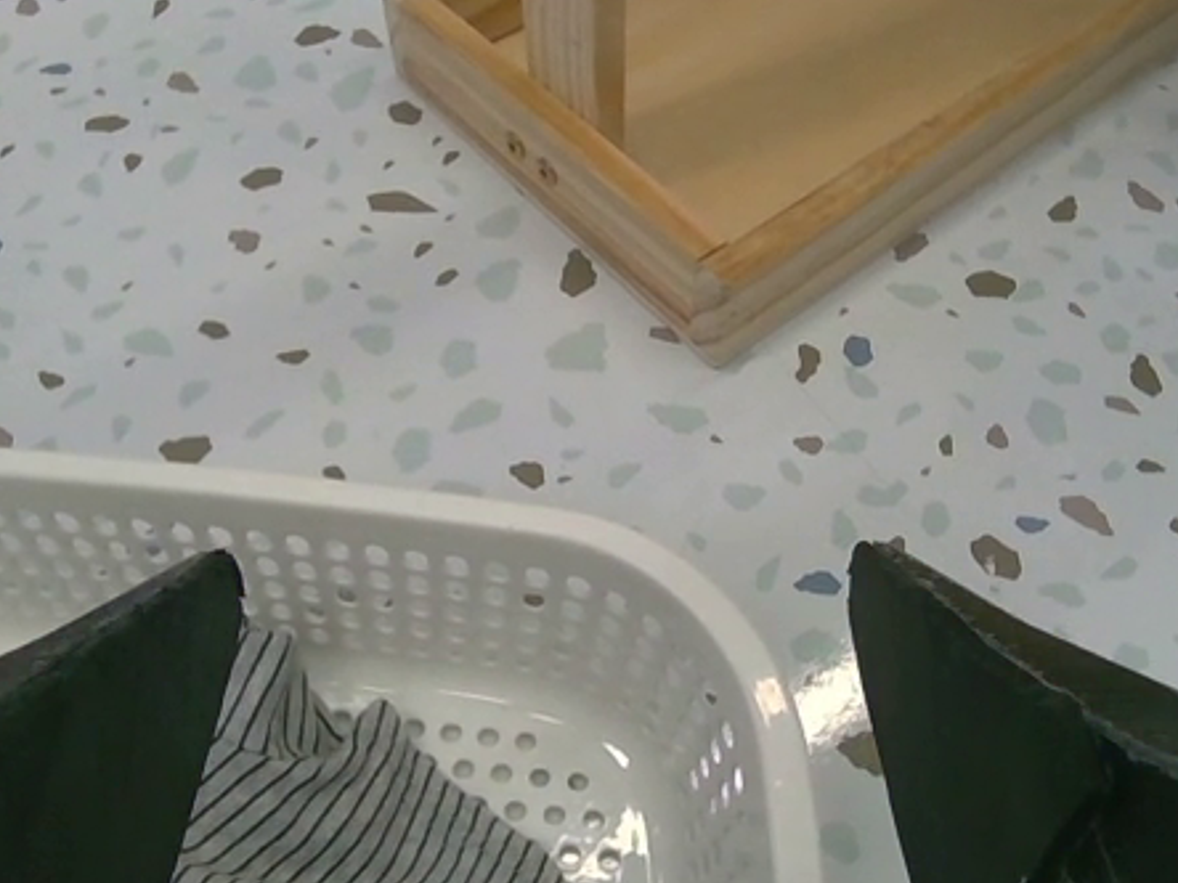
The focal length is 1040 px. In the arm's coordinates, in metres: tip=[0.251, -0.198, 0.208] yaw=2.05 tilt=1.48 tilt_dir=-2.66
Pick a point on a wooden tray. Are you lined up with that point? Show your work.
Wooden tray: pixel (778, 51)
Where the gripper would land if lowered vertically: (583, 863)
Error right in the picture ≈ 0.099 m
Error up in the picture ≈ 0.379 m
Picture right, in the arm's axes = (cos(yaw), sin(yaw)) = (cos(2.05), sin(2.05)) = (-0.461, 0.887)
Picture up, in the arm's axes = (-sin(yaw), cos(yaw)) = (-0.887, -0.461)
Move = error right × picture right + error up × picture up = 0.099 × (-0.461, 0.887) + 0.379 × (-0.887, -0.461) = (-0.382, -0.087) m
Target = tip + move = (0.251, -0.198) + (-0.382, -0.087) = (-0.131, -0.285) m
Length of the move = √((-0.382)² + (-0.087)²) = 0.392 m
Lined up (within 0.02 m)? 0.392 ≥ 0.02, so no
